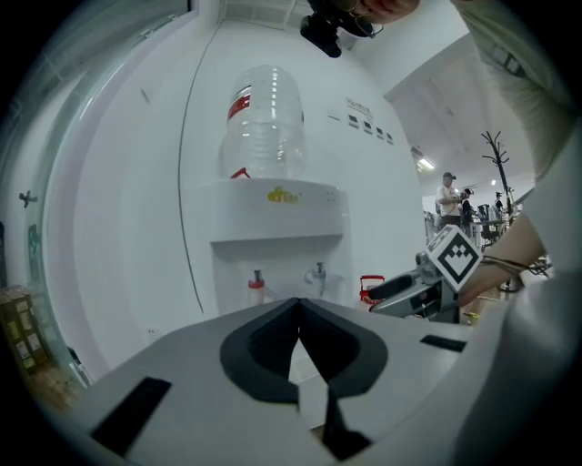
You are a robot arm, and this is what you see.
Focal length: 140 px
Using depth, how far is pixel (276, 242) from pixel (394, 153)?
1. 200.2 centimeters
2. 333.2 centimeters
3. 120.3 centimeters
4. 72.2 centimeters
3. 120.3 centimeters
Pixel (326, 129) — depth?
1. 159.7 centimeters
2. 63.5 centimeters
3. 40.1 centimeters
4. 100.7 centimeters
2. 63.5 centimeters
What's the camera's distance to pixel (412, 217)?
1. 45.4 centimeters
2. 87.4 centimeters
2. 87.4 centimeters
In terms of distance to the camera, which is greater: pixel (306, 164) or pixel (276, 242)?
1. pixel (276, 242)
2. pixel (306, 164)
2. pixel (306, 164)
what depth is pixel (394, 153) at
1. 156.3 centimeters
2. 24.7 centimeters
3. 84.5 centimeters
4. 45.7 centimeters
3. 84.5 centimeters
